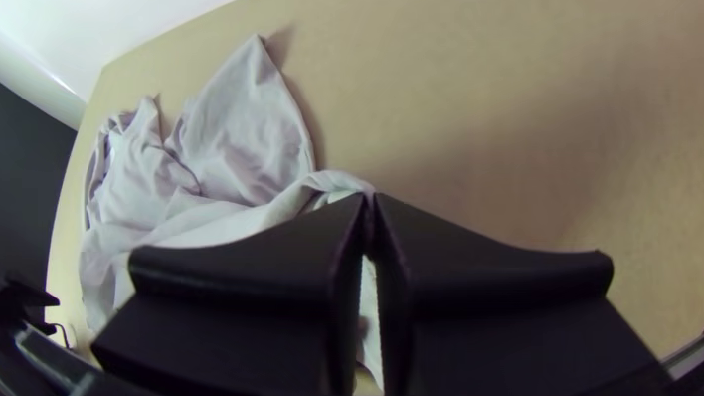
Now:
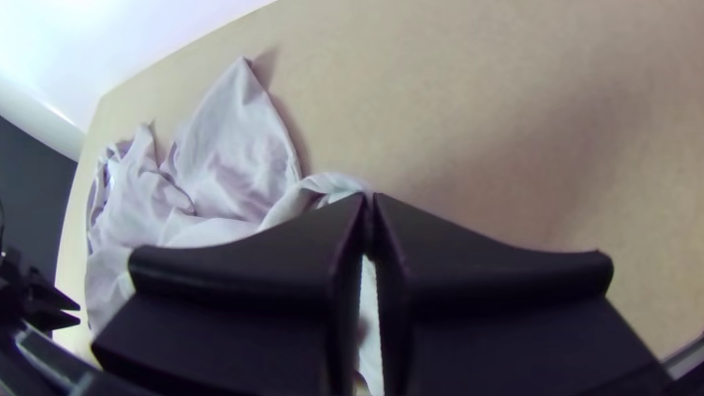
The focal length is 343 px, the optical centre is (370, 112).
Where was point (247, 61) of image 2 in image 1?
[261, 39]
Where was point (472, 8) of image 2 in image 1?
[495, 3]
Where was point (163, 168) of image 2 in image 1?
[168, 144]
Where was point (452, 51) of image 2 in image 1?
[473, 44]
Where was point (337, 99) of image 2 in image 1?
[353, 83]
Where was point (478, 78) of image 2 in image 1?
[498, 74]
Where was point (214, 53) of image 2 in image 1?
[225, 28]
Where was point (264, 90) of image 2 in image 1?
[278, 70]
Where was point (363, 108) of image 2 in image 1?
[380, 95]
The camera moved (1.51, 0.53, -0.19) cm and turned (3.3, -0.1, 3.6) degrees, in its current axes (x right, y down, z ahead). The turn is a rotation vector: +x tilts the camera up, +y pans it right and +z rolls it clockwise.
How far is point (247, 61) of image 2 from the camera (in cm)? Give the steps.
Match in image 1: (261, 39)
Lens distortion: too large to triangulate
Depth ~ 41.2 cm
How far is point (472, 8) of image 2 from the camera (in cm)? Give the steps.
Match in image 1: (495, 3)
Lens distortion: too large to triangulate
Depth ~ 30.5 cm
